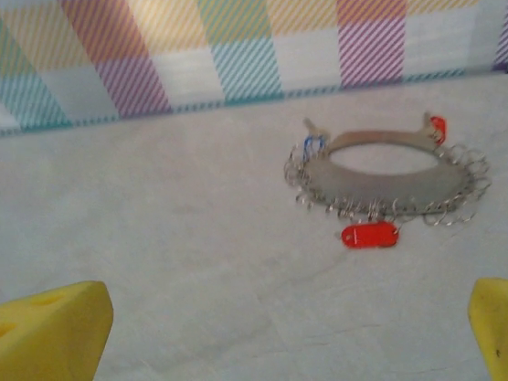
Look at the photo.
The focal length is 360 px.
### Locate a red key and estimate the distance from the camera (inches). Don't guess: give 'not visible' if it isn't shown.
(370,235), 12 inches

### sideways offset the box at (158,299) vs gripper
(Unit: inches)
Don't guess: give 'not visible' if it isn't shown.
not visible

